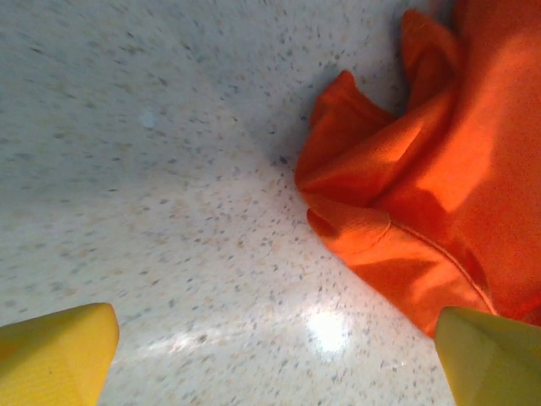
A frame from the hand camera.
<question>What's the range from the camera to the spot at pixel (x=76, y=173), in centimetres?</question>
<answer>15.2 centimetres.</answer>
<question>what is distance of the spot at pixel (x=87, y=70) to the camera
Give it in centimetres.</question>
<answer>14.9 centimetres.</answer>
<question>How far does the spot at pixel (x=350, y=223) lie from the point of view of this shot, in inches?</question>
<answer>5.8 inches.</answer>
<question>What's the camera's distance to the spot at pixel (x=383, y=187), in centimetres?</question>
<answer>17.2 centimetres.</answer>
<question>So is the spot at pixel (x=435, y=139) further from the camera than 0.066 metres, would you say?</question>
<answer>Yes.</answer>
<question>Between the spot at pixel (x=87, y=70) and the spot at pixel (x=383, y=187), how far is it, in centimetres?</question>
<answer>15.4 centimetres.</answer>
